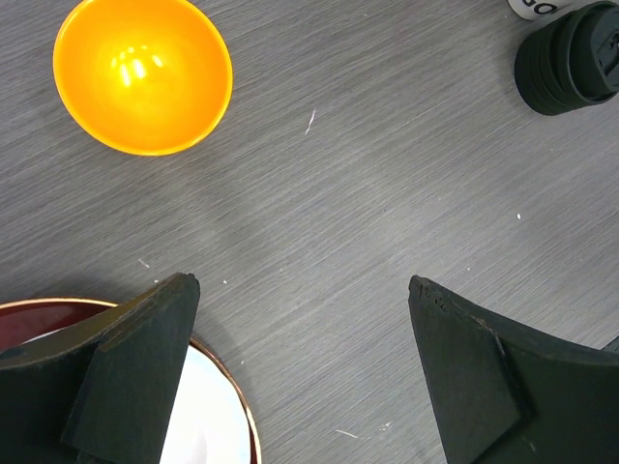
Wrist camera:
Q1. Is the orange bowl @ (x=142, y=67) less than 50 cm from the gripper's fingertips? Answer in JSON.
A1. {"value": true}

